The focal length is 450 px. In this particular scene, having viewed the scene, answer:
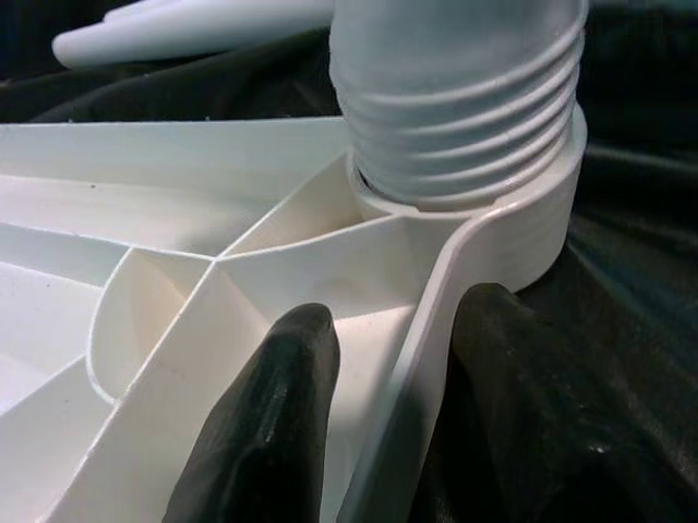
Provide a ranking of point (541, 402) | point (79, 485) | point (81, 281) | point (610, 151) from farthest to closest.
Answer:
1. point (81, 281)
2. point (610, 151)
3. point (79, 485)
4. point (541, 402)

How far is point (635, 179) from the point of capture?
5.28 inches

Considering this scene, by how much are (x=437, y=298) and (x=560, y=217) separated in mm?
46

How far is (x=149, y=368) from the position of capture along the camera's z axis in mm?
110

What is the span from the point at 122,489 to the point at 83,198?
0.211 meters

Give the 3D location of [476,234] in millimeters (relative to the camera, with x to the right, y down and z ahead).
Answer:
(26, -6, 95)

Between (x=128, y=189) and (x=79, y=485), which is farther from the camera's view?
(x=128, y=189)

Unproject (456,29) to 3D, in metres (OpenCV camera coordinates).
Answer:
(0.018, -0.040, 0.077)

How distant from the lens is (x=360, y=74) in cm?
8.8

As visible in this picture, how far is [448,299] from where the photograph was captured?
9.0 cm

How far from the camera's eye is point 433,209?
4.02 inches

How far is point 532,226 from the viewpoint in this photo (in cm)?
10.4

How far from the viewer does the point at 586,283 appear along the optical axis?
121mm

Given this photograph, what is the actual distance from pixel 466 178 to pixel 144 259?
0.110 metres

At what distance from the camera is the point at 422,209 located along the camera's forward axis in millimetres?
103

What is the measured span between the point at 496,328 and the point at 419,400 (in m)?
0.020

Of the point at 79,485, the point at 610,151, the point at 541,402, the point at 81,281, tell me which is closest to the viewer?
the point at 541,402

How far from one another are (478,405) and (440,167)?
4.9 cm

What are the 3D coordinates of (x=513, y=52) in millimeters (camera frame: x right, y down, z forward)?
(28, -37, 78)

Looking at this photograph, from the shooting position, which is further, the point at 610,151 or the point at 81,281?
the point at 81,281

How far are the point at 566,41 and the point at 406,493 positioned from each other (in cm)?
8.9

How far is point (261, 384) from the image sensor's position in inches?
2.61

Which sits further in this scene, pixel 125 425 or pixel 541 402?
pixel 125 425
